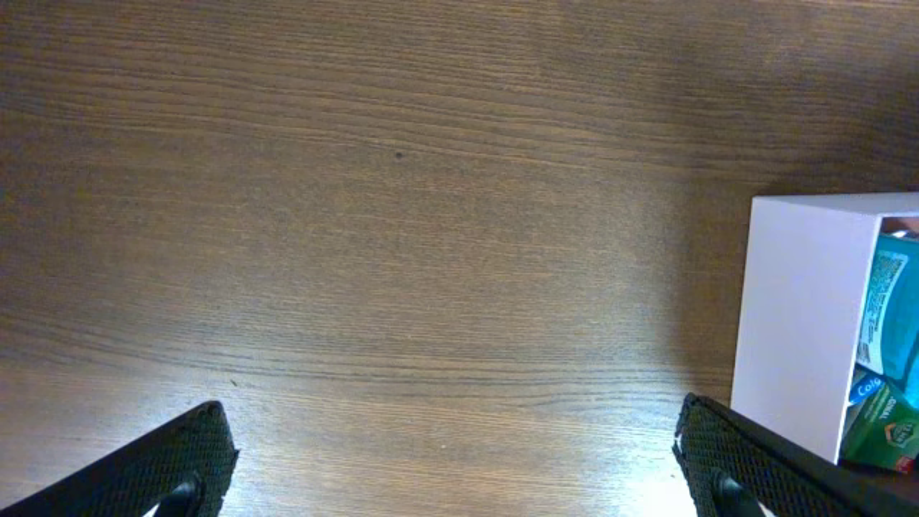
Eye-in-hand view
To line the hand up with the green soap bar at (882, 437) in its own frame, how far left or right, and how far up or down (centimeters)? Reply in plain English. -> The in-plane displacement from the gripper axis to the green soap bar at (882, 437) amounts to 27.3 centimeters right and 16.3 centimeters down.
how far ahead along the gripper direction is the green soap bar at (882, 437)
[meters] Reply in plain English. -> The gripper's remaining advance to be level with the green soap bar at (882, 437) is 0.148 meters.
